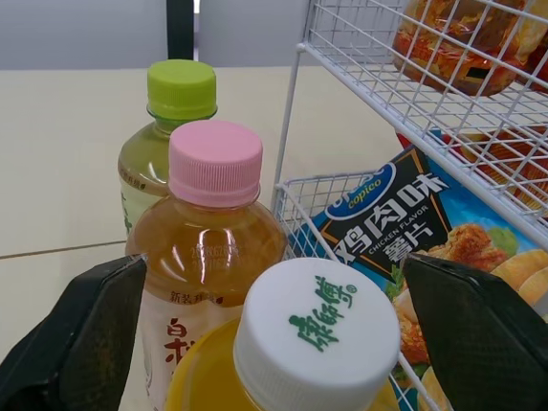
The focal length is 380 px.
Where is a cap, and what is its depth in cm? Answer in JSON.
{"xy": [317, 339], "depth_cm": 6.5}
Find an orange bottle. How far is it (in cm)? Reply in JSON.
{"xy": [208, 239], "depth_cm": 12.7}
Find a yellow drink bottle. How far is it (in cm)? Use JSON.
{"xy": [284, 383], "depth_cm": 6.2}
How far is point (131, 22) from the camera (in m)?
0.672
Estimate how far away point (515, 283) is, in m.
0.163
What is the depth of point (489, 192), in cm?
11.8
